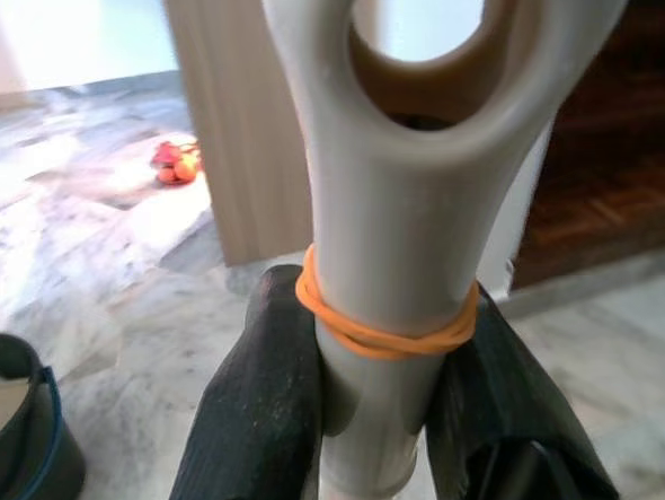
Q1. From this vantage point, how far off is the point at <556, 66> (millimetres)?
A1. approximately 64 millimetres

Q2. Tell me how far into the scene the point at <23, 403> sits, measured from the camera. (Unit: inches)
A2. approximately 26.1 inches

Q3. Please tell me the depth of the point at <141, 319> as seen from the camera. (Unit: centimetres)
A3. approximately 114.1 centimetres

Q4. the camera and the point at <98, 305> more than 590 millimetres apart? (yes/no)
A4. yes

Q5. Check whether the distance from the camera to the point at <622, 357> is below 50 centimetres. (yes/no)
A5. no

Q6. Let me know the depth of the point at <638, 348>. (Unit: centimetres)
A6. approximately 98.5 centimetres

